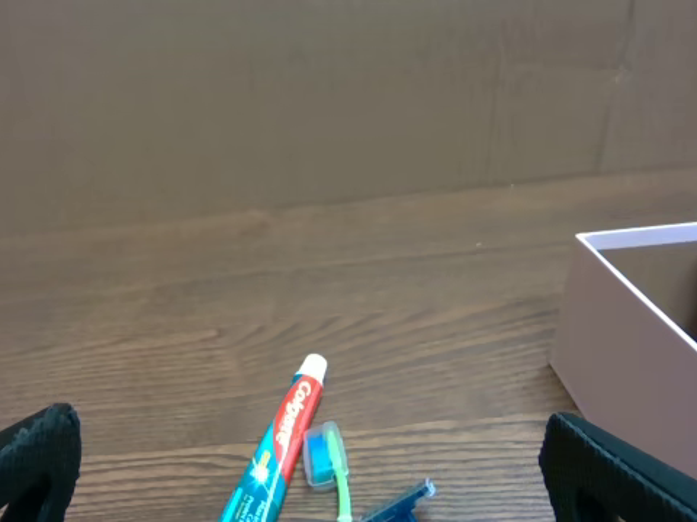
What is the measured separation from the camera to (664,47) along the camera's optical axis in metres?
0.562

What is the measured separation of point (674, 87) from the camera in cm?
58.7

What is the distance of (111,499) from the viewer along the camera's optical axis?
26.2cm

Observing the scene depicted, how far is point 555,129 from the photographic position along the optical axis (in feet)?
1.959

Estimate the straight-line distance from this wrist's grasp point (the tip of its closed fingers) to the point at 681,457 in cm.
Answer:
20.5

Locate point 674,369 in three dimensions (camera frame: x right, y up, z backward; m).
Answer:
(0.143, -0.048, -0.216)

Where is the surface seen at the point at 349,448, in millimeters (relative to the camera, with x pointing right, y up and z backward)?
(0, -115, -287)

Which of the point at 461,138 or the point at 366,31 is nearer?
the point at 366,31

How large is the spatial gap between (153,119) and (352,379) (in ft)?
1.287

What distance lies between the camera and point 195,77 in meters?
0.516

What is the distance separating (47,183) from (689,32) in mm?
774

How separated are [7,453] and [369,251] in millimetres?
434

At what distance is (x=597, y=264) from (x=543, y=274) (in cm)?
17.4

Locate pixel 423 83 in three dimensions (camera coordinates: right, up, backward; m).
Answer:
(0.085, 0.205, -0.549)

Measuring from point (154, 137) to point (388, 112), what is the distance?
0.278 m

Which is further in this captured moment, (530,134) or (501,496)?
(530,134)

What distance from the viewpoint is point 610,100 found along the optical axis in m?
0.586

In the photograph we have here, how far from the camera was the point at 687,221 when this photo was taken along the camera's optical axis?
20.14 inches

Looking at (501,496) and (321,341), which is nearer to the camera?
(501,496)

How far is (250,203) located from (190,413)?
13.28 inches

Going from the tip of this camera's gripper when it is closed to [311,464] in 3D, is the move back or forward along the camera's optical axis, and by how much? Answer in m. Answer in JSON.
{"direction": "forward", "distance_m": 0.173}

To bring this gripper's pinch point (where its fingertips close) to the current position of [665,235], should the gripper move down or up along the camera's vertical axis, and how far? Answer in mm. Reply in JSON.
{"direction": "up", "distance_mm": 49}

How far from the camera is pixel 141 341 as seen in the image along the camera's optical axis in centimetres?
38.7

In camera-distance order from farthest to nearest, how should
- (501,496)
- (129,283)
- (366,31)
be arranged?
(366,31), (129,283), (501,496)

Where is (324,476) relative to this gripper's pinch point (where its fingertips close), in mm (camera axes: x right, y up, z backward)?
(-6, -87, -168)

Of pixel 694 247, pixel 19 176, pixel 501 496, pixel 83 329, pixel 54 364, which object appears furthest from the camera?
pixel 19 176

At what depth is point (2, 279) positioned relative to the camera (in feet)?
1.619
